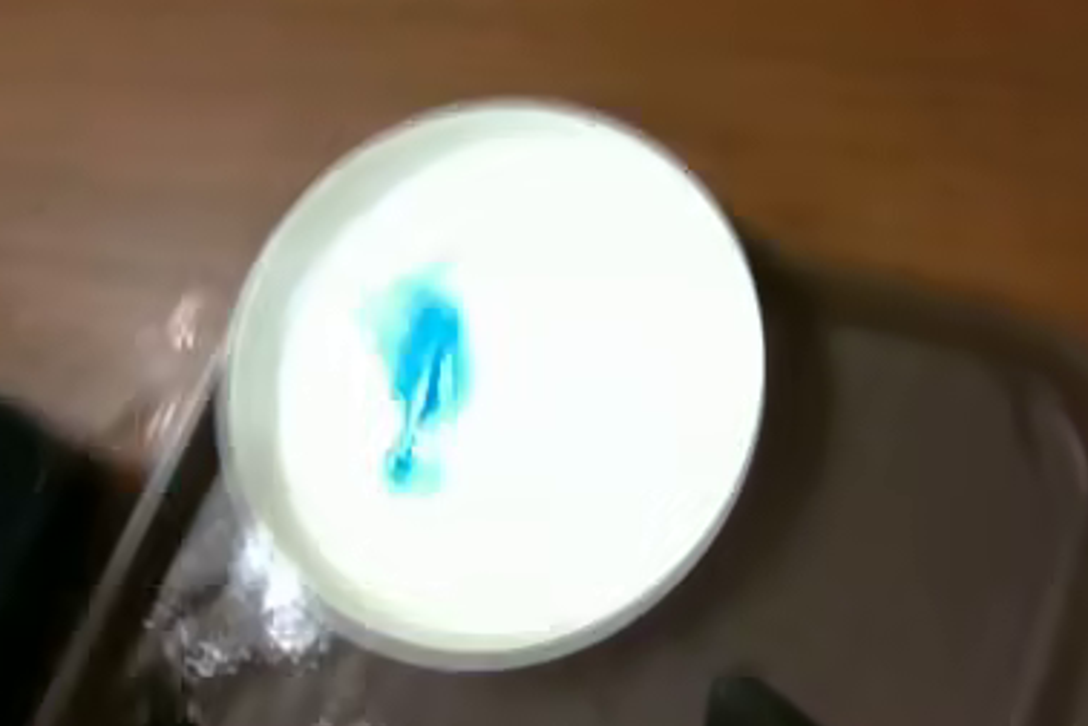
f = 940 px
### the depth at the round white plate at (493, 384)?
0.334 m

### Grasp planning: width of the round white plate at (493, 384)?
0.190 m

